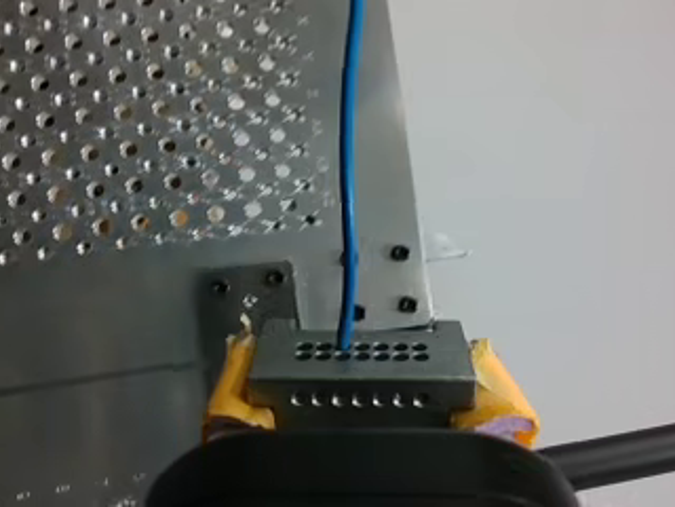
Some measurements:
what depth is point (568,151) at
About 39.3 cm.
what depth is point (604,24) at
About 39.0 cm.
what depth is point (62,341) at
About 33.9 cm.
what depth is point (467,328) at
About 39.2 cm.
